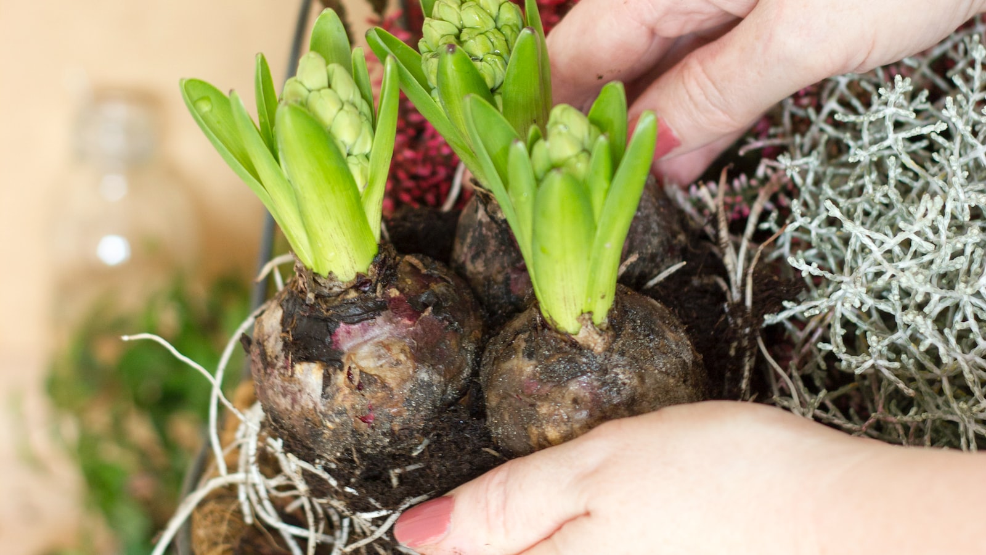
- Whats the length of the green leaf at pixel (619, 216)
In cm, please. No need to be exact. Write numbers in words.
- five centimetres
